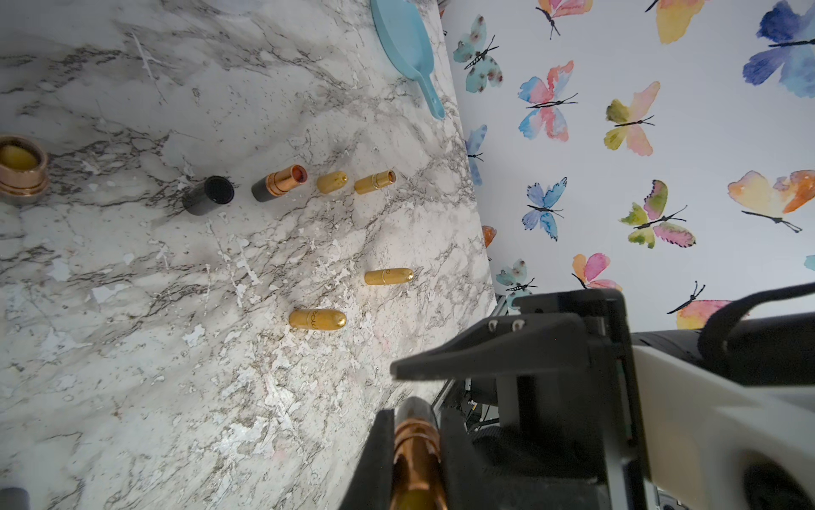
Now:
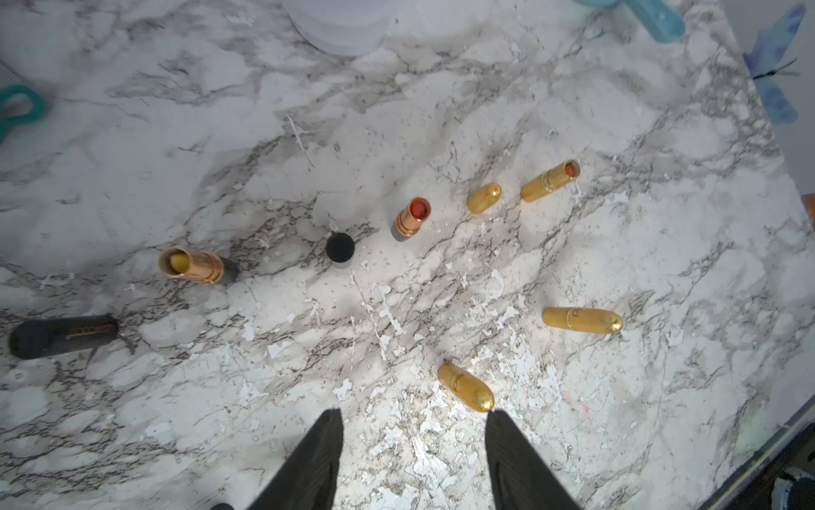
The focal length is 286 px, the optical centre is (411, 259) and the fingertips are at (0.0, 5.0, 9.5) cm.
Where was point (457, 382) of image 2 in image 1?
[315, 315]
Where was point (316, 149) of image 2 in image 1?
[170, 84]
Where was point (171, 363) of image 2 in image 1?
out of view
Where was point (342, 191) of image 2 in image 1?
[201, 138]
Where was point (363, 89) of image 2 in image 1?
[228, 47]
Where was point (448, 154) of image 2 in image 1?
[304, 138]
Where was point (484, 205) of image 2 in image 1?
[331, 188]
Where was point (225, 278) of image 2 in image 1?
[32, 197]
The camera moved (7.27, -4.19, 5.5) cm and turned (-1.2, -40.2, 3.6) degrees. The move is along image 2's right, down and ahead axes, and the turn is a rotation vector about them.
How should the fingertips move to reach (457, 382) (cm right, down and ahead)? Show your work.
In image 1: (315, 315)
Lens distortion: small
Without the rotation = (315, 315) rotated by (1.2, 40.2, -3.6) degrees = (528, 309)
Disparity in y = 309 - 382 = -73 px
Pixels from centre = 309 - 259 = 50 px
Depth = (focal length × move down - pixels from centre × move ahead) / disparity = (286 × (-4.19) - 50 × 5.5) / (-73) = (-1198.34 - 275) / (-73) = -1473.34 / (-73) = 20.2 cm
Right of the camera ≈ 3.3 cm
Down from the camera ≈ 8.2 cm
Offset = (right, down, depth) - fingertips = (3.3, 8.2, 20.2) - (0.0, 5.0, 9.5) = (3.3, 3.2, 10.7) cm
If I closed now, would that point be between the fingertips? no
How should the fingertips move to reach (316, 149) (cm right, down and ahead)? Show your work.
In image 1: (170, 84)
Lens distortion: small
Without the rotation = (170, 84) rotated by (1.2, 40.2, -3.6) degrees = (403, 126)
Disparity in x = 403 - 316 = 87 px
Pixels from centre = 403 - 411 = -8 px
Depth = (focal length × move right - pixels from centre × move ahead) / disparity = (286 × 7.27 - (-8) × 5.5) / 87 = (2079.22 - (-44)) / 87 = 2123.22 / 87 = 24.4 cm
Right of the camera ≈ -8.1 cm
Down from the camera ≈ -8.8 cm
Offset = (right, down, depth) - fingertips = (-8.1, -8.8, 24.4) - (0.0, 5.0, 9.5) = (-8.1, -13.8, 14.9) cm
If I closed now, would that point be between the fingertips? no
